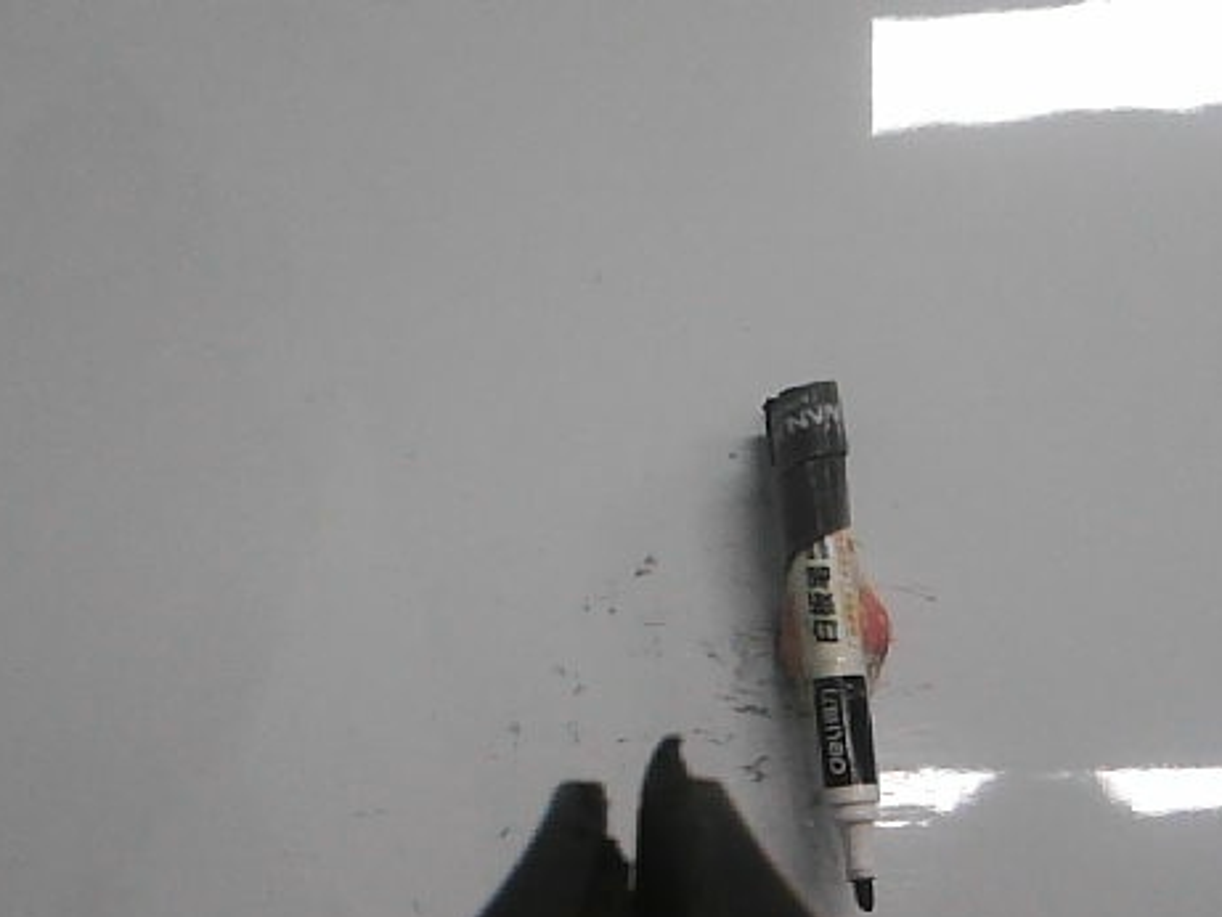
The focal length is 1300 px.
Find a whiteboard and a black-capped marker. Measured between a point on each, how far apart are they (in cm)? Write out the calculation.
Whiteboard: pixel (197, 398), depth ≈ 38.6 cm
Black-capped marker: pixel (828, 624), depth ≈ 33.3 cm
Gap in the image plane ≈ 19.1 cm
Depth gap = 38.6 − 33.3 = 5.3 cm
Distance = √(gap in the image plane² + depth gap²) = √(19.1² + 5.3²) = 19.8 cm
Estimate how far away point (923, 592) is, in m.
0.361
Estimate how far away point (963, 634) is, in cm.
35.7
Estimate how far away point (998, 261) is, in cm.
38.1
